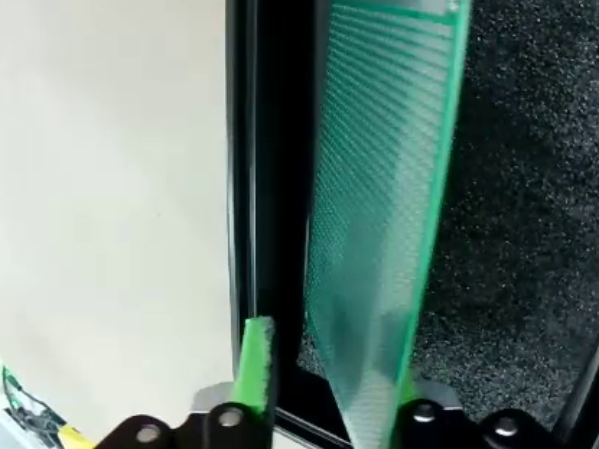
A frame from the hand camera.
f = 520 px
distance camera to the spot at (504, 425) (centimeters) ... 9.7
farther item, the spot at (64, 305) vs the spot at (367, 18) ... spot at (64, 305)
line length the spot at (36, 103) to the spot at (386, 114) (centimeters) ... 25.0
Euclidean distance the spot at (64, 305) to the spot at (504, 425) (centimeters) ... 31.9
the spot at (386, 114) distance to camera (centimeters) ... 10.7
